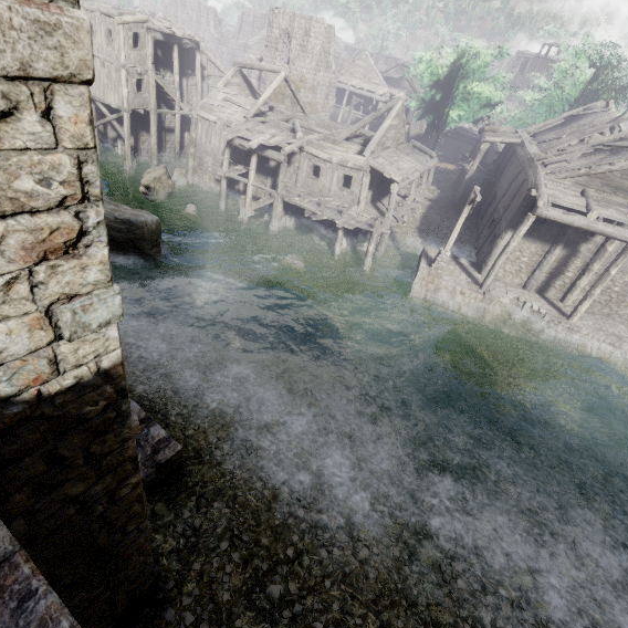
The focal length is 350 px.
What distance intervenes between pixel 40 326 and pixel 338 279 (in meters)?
18.8

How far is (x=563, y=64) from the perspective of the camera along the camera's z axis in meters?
29.7

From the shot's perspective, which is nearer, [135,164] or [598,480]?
[598,480]

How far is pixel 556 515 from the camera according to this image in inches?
436

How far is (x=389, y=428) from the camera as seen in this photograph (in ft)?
41.3

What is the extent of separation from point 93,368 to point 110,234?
15977 mm

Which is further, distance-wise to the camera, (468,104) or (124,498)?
(468,104)

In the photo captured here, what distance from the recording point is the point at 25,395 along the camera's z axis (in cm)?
252

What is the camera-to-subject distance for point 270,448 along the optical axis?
10601 millimetres

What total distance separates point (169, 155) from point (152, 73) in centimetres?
697

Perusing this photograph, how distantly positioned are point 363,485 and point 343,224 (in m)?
15.1

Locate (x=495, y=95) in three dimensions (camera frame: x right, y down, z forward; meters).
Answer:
(17.53, -21.18, 34.14)

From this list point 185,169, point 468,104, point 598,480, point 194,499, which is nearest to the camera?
point 194,499

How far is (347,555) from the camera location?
850cm

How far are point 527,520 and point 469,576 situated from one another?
317cm

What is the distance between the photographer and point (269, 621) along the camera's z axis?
6.91 m

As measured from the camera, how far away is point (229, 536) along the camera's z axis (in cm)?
807

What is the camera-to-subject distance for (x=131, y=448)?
3877mm

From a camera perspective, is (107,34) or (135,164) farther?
(135,164)

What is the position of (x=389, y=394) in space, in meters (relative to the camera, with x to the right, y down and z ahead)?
(2.94, 3.12, 14.01)

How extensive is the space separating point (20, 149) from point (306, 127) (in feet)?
102

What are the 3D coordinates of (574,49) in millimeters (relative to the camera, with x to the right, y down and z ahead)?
(21372, -21837, 29079)

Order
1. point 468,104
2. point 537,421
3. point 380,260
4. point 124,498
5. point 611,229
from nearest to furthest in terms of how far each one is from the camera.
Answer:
point 124,498 → point 537,421 → point 611,229 → point 380,260 → point 468,104
